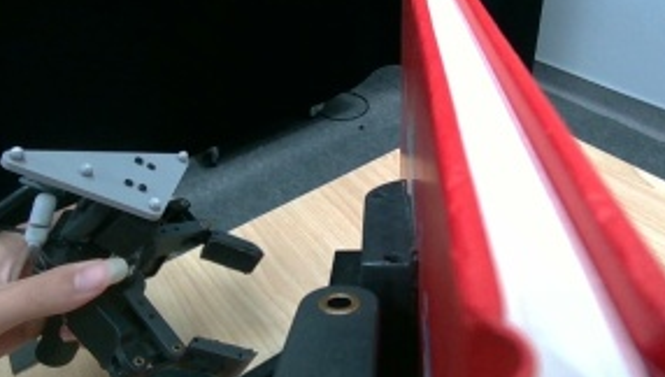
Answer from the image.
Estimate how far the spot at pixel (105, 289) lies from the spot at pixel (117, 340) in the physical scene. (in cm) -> 2.8
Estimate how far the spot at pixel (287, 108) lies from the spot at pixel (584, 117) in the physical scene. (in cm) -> 97.7
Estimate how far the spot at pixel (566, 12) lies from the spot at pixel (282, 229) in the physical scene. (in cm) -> 150.6
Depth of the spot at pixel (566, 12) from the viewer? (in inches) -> 62.3
